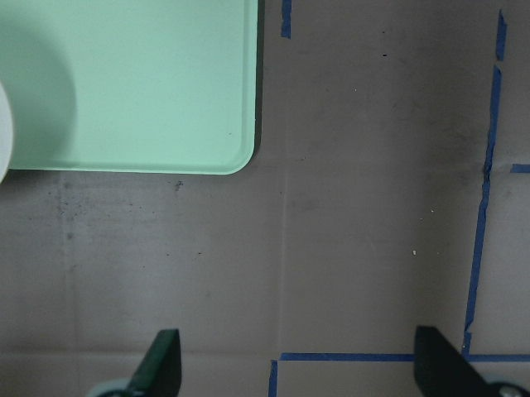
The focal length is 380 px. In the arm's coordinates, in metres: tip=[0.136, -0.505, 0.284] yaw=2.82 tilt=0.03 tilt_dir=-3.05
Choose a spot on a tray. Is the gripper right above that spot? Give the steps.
Tray: at (138, 86)
Where the gripper would land: (272, 227)
Error right in the image ≈ -0.140 m
Error up in the image ≈ 0.160 m
Image right, in the arm's axes = (cos(yaw), sin(yaw)) = (cos(2.82), sin(2.82)) = (-0.949, 0.316)
Image up, in the arm's axes = (-sin(yaw), cos(yaw)) = (-0.316, -0.949)
Move = error right × image right + error up × image up = -0.140 × (-0.949, 0.316) + 0.160 × (-0.316, -0.949) = (0.082, -0.196) m
Target = tip + move = (0.136, -0.505) + (0.082, -0.196) = (0.218, -0.701) m
Distance to move = √(0.082² + (-0.196)²) = 0.212 m
Lined up (within 0.02 m)? 0.212 ≥ 0.02, so no
